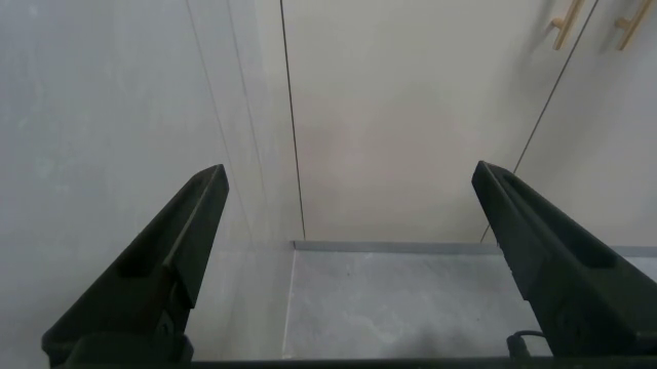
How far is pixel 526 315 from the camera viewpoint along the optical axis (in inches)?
28.72

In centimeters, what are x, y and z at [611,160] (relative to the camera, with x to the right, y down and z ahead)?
(50.5, -4.9, 58.2)

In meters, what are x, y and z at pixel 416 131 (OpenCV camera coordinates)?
(0.145, -0.091, 0.539)

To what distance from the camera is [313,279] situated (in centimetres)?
79.1

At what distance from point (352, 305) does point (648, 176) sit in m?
0.627

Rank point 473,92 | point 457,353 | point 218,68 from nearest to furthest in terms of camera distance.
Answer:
point 218,68 → point 473,92 → point 457,353

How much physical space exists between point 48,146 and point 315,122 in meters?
0.419

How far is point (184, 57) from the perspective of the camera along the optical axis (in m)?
0.216

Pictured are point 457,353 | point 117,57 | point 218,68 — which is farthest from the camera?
point 457,353

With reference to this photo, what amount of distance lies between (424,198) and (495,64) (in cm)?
26.9

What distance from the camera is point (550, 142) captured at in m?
0.556

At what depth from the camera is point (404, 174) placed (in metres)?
0.602

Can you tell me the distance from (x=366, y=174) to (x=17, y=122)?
1.704 feet

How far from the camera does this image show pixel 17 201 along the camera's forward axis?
118 mm

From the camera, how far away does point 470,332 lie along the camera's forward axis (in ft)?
2.345

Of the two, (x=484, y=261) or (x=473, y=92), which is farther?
(x=484, y=261)

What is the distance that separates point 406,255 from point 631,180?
1.540 feet

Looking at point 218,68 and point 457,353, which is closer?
point 218,68

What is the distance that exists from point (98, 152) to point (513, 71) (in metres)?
0.512

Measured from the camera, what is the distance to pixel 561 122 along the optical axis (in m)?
0.528

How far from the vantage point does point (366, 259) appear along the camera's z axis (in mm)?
827

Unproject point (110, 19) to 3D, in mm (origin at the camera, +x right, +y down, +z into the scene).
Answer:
(-99, -77, 151)

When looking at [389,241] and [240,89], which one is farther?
[389,241]
